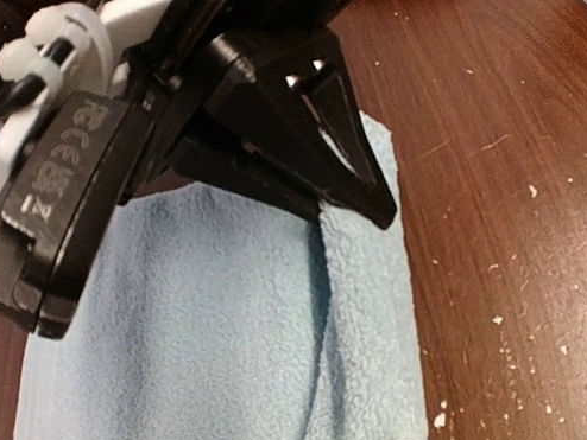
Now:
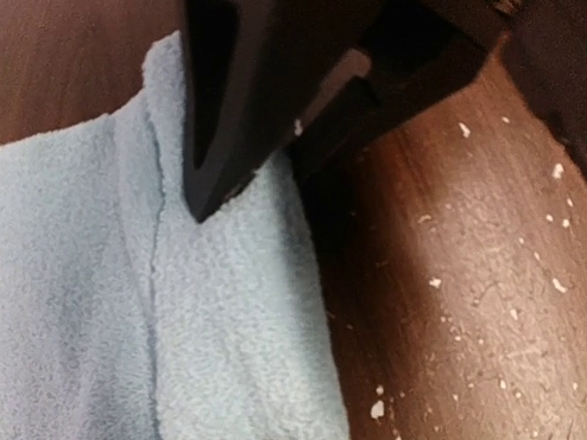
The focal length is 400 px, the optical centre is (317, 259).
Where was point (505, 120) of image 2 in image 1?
[569, 180]
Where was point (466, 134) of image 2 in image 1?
[534, 194]
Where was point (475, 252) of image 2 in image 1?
[534, 296]
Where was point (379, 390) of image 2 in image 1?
[443, 404]
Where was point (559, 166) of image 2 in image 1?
out of view
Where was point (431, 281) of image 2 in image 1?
[495, 319]
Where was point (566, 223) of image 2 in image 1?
out of view
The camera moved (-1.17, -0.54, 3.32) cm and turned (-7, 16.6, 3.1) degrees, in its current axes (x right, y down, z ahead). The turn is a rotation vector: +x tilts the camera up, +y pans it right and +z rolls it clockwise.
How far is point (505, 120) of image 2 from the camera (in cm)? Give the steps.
Match in image 1: (569, 180)
Lens distortion: too large to triangulate
Estimated depth ≈ 14.4 cm
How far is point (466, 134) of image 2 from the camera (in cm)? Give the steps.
Match in image 1: (534, 194)
Lens distortion: too large to triangulate
Estimated depth ≈ 14.2 cm
